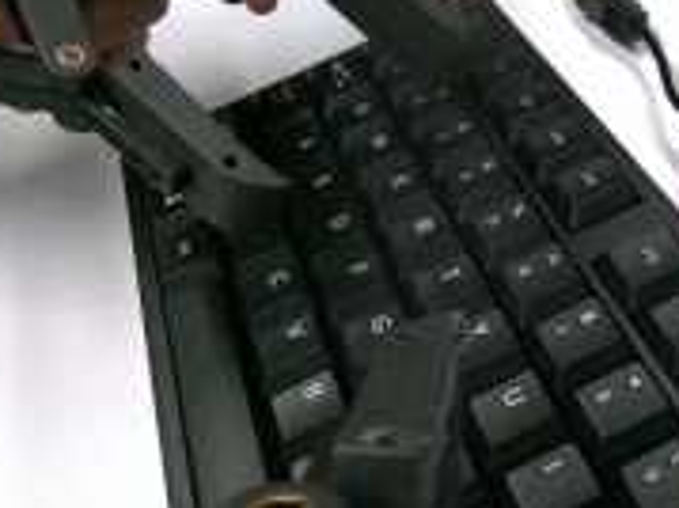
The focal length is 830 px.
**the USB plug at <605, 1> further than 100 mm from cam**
Yes

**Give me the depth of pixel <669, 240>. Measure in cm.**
17.0 cm

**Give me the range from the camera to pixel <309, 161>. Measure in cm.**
23.9 cm

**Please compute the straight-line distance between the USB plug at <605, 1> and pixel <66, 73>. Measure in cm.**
16.6 cm

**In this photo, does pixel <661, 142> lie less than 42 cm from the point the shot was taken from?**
Yes

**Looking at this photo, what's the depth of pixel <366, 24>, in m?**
0.223 m

